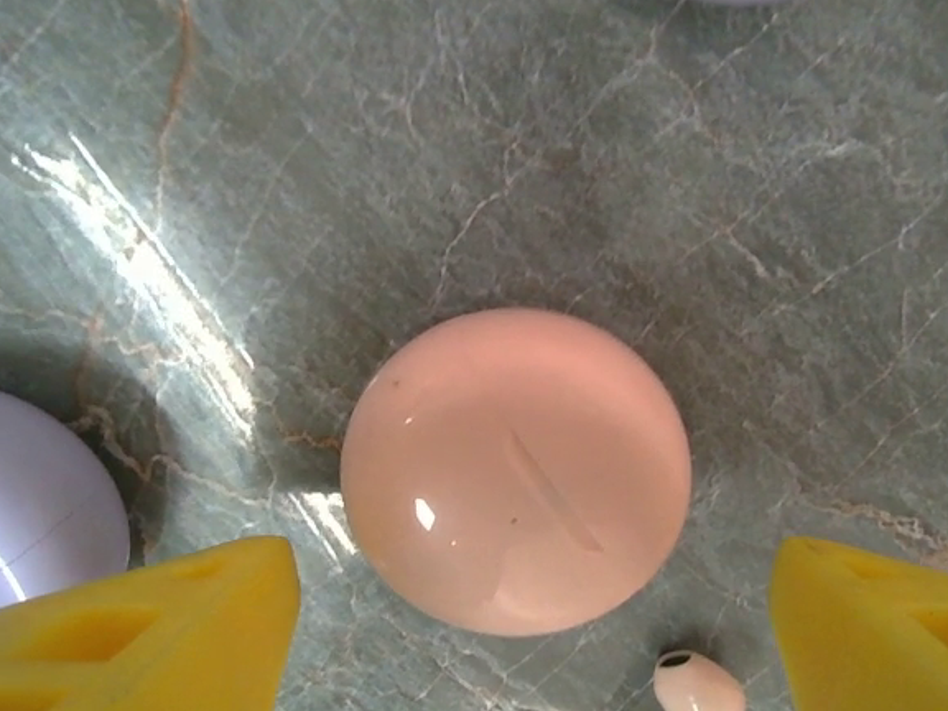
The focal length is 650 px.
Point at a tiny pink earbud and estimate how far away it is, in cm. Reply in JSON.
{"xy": [700, 688], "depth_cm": 11.0}
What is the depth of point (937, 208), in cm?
9.4
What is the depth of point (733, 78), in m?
0.087
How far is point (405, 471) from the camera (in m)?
0.085
